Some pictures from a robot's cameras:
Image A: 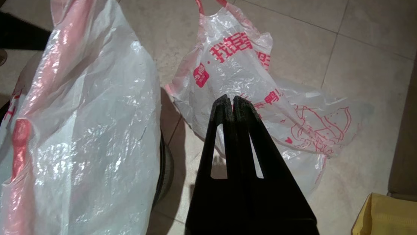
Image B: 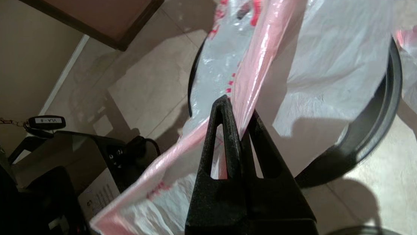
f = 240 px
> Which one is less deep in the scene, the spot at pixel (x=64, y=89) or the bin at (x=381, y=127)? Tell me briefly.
The bin at (x=381, y=127), by the look of it.
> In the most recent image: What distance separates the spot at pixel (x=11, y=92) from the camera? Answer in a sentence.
It's roughly 88.3 cm from the lens.
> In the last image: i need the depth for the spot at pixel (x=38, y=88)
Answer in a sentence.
That's 93.7 cm.
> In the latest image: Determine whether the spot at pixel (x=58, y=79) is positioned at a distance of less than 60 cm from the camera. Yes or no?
No.
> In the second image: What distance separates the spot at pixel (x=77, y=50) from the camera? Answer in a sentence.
It's 92.3 cm away.
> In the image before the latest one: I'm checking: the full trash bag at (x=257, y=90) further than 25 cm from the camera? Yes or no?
Yes.
